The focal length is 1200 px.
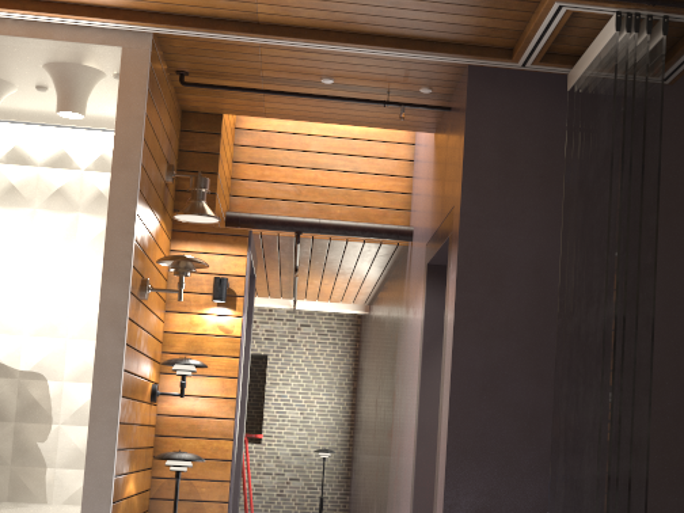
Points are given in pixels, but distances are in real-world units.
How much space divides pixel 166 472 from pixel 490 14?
370 centimetres

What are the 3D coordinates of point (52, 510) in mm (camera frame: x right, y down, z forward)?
(-1665, 1473, 7069)

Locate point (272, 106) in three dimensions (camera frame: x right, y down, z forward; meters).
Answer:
(-0.44, -0.96, 7.84)

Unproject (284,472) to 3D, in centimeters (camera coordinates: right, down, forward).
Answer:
(-74, 279, 1553)

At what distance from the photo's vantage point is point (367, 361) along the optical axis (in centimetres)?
1383

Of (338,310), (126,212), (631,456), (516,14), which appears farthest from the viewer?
(338,310)

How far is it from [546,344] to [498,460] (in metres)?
0.68

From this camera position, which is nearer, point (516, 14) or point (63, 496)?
point (516, 14)

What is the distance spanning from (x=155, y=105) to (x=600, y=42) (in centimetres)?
249

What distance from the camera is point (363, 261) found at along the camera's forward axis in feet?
34.3

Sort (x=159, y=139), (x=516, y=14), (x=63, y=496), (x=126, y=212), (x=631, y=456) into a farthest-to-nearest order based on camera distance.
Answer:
1. (x=63, y=496)
2. (x=159, y=139)
3. (x=126, y=212)
4. (x=516, y=14)
5. (x=631, y=456)

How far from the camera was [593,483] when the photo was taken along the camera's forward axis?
520 cm

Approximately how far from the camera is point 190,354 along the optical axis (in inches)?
312

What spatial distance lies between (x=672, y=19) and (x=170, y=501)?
436cm

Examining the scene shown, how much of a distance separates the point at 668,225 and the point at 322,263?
4.69 meters

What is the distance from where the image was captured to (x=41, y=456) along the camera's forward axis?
7714mm

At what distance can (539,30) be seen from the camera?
19.1 feet

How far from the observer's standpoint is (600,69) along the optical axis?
572 cm

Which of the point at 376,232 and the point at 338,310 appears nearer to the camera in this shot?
the point at 376,232

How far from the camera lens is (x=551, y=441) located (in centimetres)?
613

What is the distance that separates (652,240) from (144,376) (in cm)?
316

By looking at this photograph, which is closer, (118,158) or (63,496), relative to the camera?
(118,158)

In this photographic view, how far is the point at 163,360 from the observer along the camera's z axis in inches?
311
